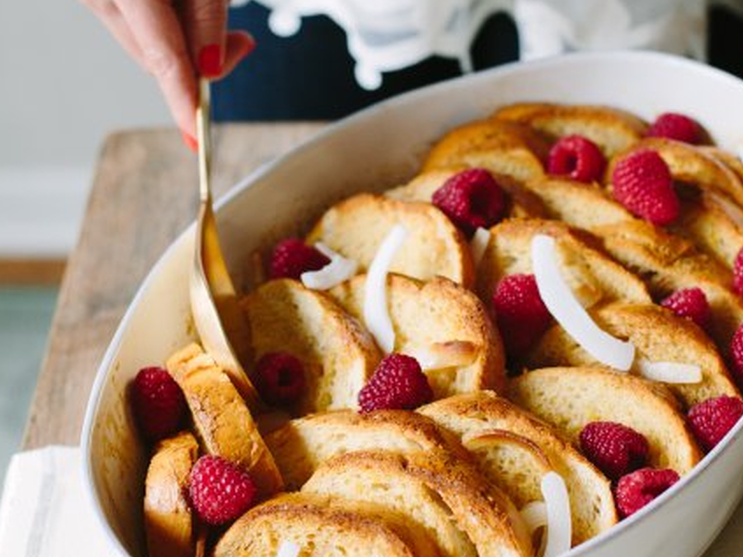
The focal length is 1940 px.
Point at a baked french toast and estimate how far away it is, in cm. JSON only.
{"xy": [471, 366], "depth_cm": 76.2}
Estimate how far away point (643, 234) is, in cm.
81.8
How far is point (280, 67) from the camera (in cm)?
103.9
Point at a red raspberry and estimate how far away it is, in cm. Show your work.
Pixel: (520, 311)
Endpoints: (517, 274), (524, 352)
Apparent span = sqrt((524 - 517)**2 + (352 - 274)**2) = 78 px
Actual span ~ 3.2 cm
Distance = focal length * actual span / apparent span = 1940 * 3.2 / 78 = 79.6 cm
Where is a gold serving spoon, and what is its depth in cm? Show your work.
Pixel: (213, 267)
Endpoints: (199, 81), (255, 412)
Apparent span = sqrt((255 - 199)**2 + (412 - 81)**2) = 336 px
Actual span ~ 13.8 cm
Distance = focal length * actual span / apparent span = 1940 * 13.8 / 336 = 79.7 cm
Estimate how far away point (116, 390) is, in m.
0.749
